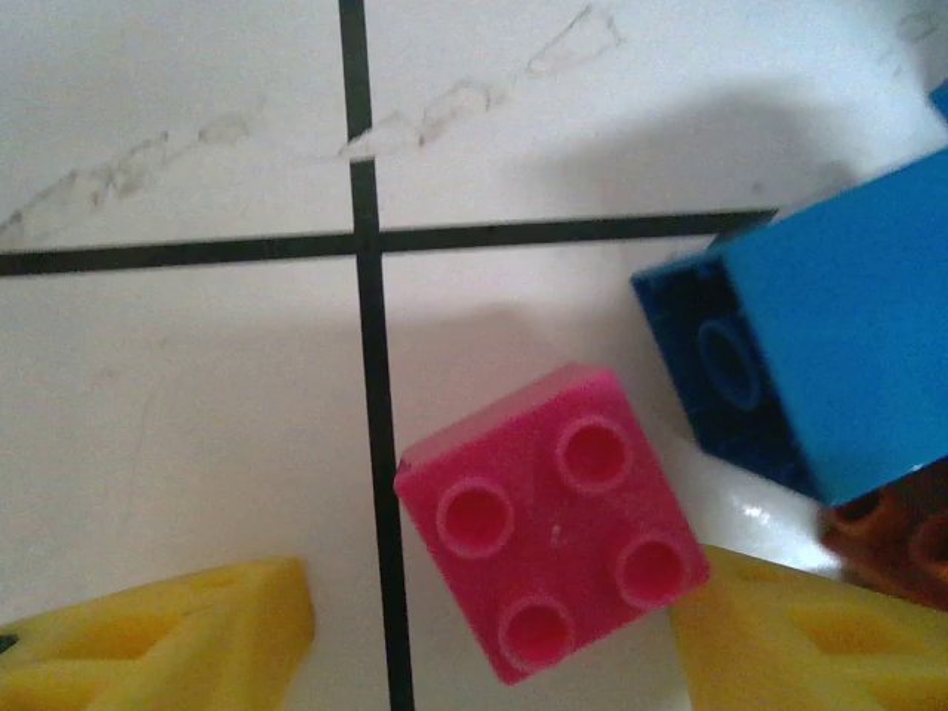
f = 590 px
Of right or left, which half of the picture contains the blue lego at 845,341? right
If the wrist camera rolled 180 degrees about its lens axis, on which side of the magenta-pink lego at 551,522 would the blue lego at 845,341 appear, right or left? left
